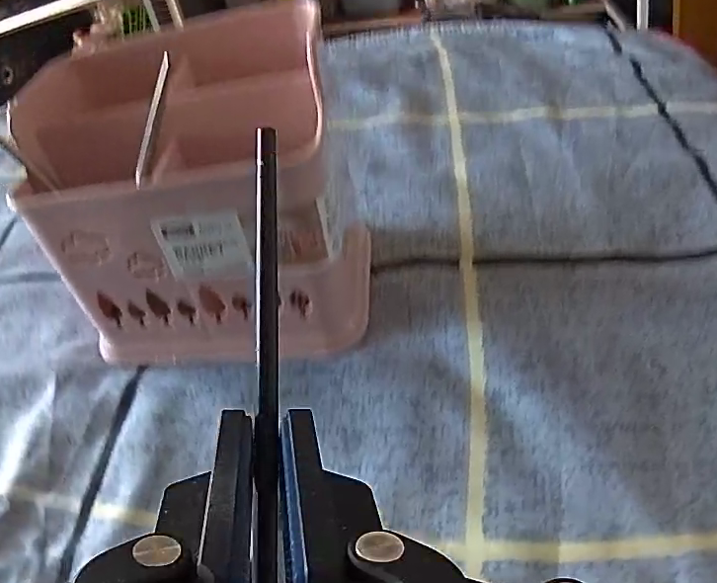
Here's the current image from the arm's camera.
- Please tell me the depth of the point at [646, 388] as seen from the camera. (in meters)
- 0.245m.
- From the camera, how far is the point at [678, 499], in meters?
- 0.208m.
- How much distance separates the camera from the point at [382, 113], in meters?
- 0.446m.
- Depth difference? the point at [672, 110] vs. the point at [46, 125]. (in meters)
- 0.133m.
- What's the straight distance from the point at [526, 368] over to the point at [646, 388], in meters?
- 0.056m.
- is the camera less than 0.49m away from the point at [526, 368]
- Yes.
